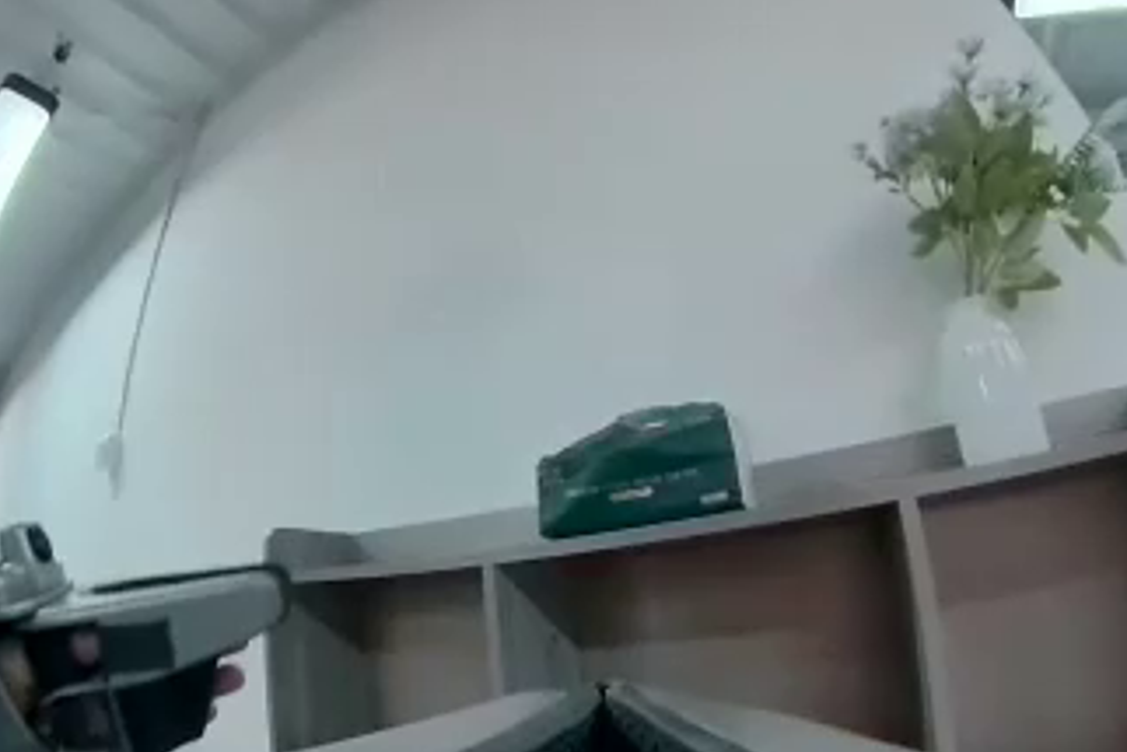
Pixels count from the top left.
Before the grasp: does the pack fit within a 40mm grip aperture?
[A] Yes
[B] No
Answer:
B
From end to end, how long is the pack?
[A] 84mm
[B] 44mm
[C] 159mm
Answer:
C
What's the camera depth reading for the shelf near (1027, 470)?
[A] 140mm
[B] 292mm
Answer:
B
